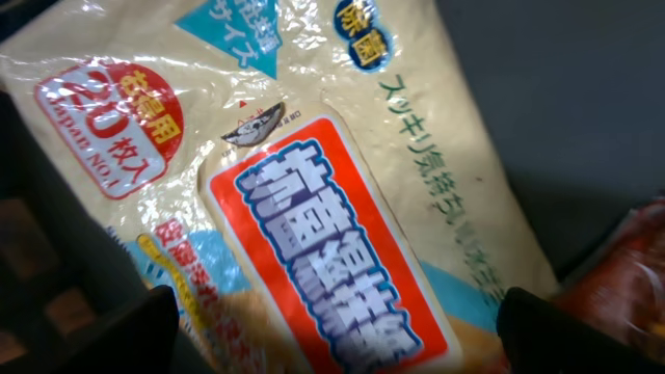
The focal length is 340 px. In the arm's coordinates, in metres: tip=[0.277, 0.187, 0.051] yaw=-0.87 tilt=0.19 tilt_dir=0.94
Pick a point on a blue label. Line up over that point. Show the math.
Blue label: at (234, 24)
Going straight down, the gripper lands at: (332, 290)
Error right in the picture ≈ -0.029 m
Error up in the picture ≈ 0.076 m
Picture right, in the arm's axes = (cos(yaw), sin(yaw)) = (cos(-0.87), sin(-0.87)) = (0.645, -0.764)
Picture up, in the arm's axes = (-sin(yaw), cos(yaw)) = (0.764, 0.645)
Move = error right × picture right + error up × picture up = -0.029 × (0.645, -0.764) + 0.076 × (0.764, 0.645) = (0.039, 0.071) m
Target = tip + move = (0.277, 0.187) + (0.039, 0.071) = (0.316, 0.258) m
Length of the move = √(0.039² + 0.071²) = 0.081 m
Already lined up (within 0.02 m)? 0.081 ≥ 0.02, so no
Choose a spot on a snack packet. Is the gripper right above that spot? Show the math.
Snack packet: at (257, 129)
Going straight down, the gripper lands at: (332, 290)
Error right in the picture ≈ -0.023 m
Error up in the picture ≈ 0.047 m
Picture right, in the arm's axes = (cos(yaw), sin(yaw)) = (cos(-0.87), sin(-0.87)) = (0.645, -0.764)
Picture up, in the arm's axes = (-sin(yaw), cos(yaw)) = (0.764, 0.645)
Move = error right × picture right + error up × picture up = -0.023 × (0.645, -0.764) + 0.047 × (0.764, 0.645) = (0.021, 0.048) m
Target = tip + move = (0.277, 0.187) + (0.021, 0.048) = (0.298, 0.235) m
Length of the move = √(0.021² + 0.048²) = 0.052 m
Lined up (within 0.02 m)? 0.052 ≥ 0.02, so no
